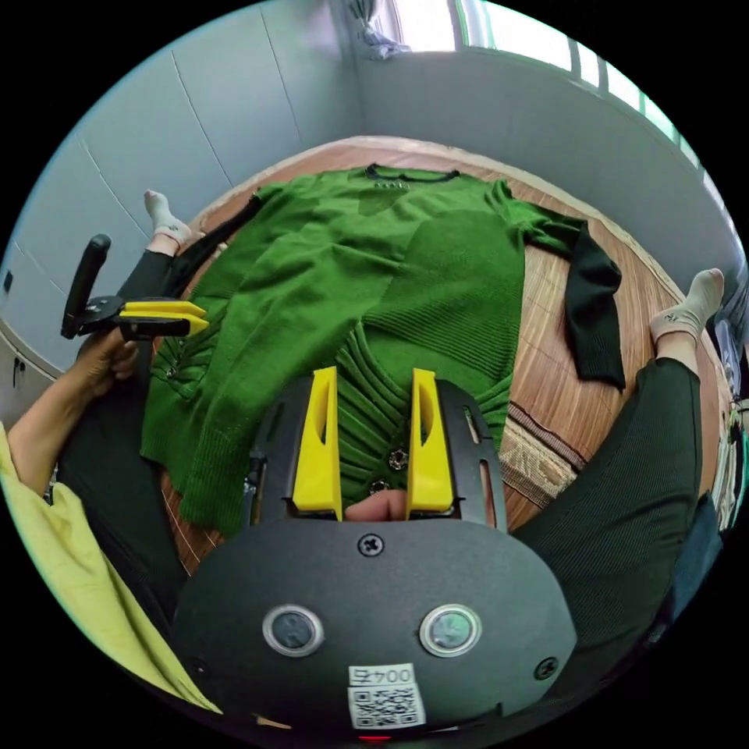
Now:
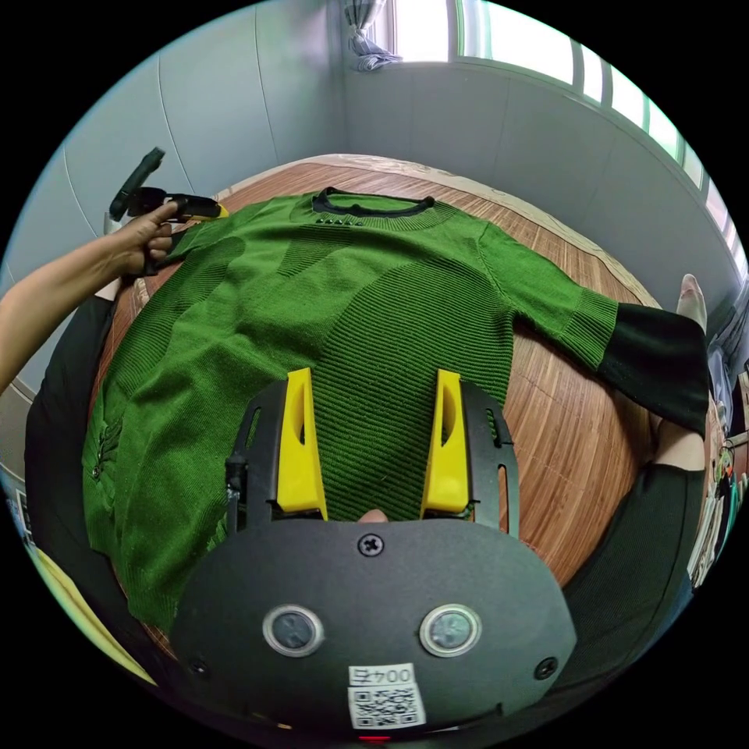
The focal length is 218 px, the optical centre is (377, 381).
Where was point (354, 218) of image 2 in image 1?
[403, 183]
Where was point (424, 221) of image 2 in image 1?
[455, 186]
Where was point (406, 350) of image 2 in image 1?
[459, 250]
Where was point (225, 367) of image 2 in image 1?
[337, 258]
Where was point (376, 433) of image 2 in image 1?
[449, 285]
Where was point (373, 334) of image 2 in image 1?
[436, 242]
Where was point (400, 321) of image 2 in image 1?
[452, 237]
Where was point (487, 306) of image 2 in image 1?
[505, 234]
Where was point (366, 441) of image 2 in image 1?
[444, 288]
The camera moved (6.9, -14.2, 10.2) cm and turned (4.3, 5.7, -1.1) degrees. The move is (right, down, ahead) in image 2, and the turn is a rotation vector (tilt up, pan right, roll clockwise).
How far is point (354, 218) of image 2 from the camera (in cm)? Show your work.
In image 1: (403, 183)
Lens distortion: too large to triangulate
Depth by eye ≈ 32.4 cm
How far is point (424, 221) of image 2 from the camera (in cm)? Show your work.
In image 1: (455, 186)
Lens distortion: too large to triangulate
Depth by eye ≈ 31.9 cm
